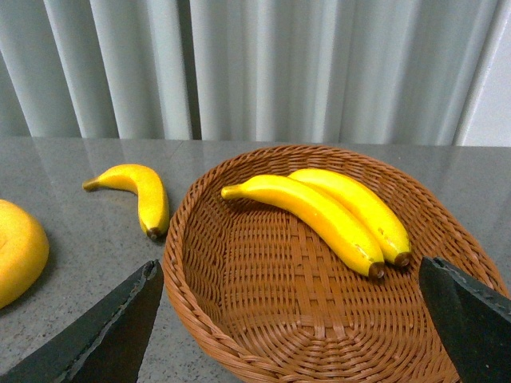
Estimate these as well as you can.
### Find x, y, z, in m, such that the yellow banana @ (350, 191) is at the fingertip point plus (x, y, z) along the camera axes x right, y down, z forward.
0.099, -0.026, 0.262

